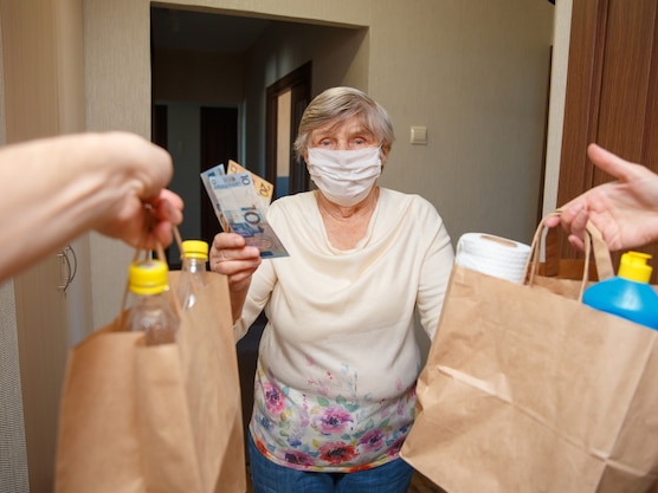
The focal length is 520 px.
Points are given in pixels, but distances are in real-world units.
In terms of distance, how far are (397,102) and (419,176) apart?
0.43 meters

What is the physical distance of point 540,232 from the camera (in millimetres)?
721

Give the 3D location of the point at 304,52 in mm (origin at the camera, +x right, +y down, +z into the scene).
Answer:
(-186, -1493, 4009)

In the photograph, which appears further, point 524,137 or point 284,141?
point 284,141

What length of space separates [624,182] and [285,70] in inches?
166

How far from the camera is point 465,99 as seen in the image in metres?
2.94

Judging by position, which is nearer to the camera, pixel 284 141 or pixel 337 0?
pixel 337 0

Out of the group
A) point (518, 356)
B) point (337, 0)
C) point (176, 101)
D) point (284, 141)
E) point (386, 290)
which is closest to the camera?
point (518, 356)

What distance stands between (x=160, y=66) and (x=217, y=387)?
718 centimetres

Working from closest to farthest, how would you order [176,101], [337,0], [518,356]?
[518,356]
[337,0]
[176,101]

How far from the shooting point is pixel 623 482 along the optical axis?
594 mm

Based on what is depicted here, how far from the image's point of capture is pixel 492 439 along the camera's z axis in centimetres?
69

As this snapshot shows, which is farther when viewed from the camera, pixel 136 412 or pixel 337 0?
pixel 337 0

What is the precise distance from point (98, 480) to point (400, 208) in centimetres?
93

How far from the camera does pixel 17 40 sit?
124 centimetres

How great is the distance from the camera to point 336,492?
121 cm

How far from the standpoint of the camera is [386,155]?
1383 millimetres

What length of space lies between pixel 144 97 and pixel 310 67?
1.74m

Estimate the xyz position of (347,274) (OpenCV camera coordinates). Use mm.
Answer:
(43, 66, 1211)

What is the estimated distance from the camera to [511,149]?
308cm

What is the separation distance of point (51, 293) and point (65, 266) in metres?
0.29

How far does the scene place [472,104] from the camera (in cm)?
295

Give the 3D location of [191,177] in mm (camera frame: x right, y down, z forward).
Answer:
(-2083, -1039, 7921)
